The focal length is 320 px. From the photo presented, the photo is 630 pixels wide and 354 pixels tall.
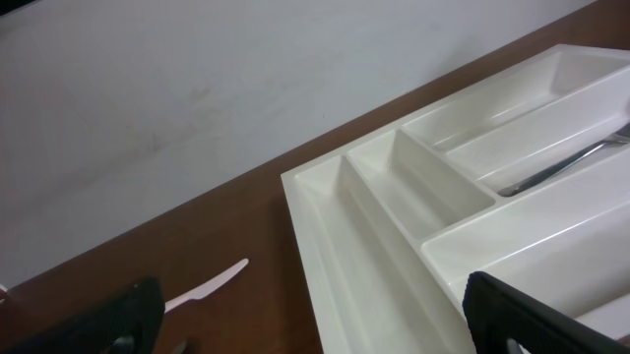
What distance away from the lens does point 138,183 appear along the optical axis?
591mm

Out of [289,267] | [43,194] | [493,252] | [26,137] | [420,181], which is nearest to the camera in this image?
[493,252]

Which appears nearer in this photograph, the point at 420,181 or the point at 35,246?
the point at 420,181

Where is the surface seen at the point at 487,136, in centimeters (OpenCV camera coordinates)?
(18.7, -4.6, 34.7)

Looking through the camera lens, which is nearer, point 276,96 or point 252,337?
point 252,337

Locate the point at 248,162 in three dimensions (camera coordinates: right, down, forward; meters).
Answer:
(-0.131, -0.030, 0.624)

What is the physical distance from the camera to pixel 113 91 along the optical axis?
525 millimetres

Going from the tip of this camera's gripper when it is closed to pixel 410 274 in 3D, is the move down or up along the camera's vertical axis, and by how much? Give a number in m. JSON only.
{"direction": "down", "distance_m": 0.051}

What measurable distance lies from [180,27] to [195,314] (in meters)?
0.433

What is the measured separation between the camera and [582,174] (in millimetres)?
262

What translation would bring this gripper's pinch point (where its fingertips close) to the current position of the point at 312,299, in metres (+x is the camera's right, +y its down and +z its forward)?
(-0.002, 0.064, 0.161)

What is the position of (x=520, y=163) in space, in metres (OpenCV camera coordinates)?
(0.229, -0.016, 0.356)

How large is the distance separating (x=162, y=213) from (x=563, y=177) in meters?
0.626

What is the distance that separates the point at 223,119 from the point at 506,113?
1.493ft

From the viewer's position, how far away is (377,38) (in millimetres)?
589

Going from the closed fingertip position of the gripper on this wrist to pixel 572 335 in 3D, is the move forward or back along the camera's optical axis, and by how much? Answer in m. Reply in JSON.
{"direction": "back", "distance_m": 0.037}

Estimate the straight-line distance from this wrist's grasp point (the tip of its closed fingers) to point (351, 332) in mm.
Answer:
194

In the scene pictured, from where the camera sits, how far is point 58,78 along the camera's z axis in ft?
1.645

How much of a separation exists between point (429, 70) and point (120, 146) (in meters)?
0.598

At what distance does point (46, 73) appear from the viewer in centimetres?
49.6

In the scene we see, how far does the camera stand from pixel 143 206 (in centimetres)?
60.9

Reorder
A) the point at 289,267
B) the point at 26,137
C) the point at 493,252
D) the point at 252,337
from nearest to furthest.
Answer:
the point at 493,252 < the point at 252,337 < the point at 289,267 < the point at 26,137

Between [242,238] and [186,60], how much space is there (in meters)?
0.315

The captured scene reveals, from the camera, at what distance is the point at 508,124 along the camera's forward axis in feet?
1.133

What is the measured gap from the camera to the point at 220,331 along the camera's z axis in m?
0.326

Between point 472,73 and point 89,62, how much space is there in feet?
2.177

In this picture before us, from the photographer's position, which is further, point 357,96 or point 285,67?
point 357,96
